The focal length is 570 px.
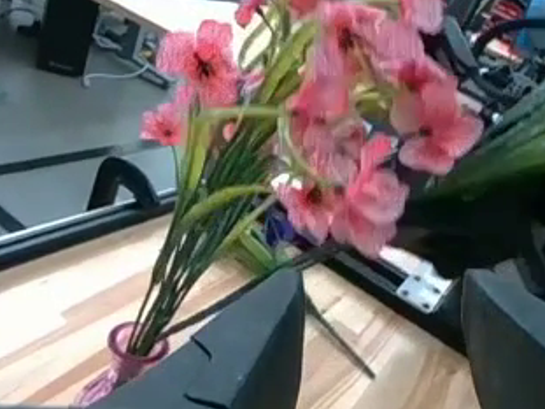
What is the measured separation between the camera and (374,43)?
0.212 meters

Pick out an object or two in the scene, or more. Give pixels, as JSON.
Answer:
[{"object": "pink flowers", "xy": [351, 106]}]

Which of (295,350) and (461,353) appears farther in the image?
(461,353)

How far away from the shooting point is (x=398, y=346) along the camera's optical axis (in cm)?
65.8

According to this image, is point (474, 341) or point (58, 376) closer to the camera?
point (474, 341)

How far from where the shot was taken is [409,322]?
71.0 cm

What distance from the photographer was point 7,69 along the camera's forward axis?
10.167ft

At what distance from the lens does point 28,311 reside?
0.520 metres

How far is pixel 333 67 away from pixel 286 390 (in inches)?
6.10

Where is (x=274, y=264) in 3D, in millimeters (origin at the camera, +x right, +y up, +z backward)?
(4, -72, -698)

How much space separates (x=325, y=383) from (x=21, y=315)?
0.284 metres

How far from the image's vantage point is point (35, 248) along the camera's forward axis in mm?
583

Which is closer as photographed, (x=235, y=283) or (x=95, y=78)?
(x=235, y=283)

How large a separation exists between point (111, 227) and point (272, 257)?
0.189 m

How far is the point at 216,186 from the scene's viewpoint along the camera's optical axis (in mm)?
282

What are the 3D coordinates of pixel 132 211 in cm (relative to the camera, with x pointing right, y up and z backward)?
(-16.4, -0.8, -70.0)

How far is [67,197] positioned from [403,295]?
1830 mm

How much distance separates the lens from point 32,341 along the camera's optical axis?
491 mm
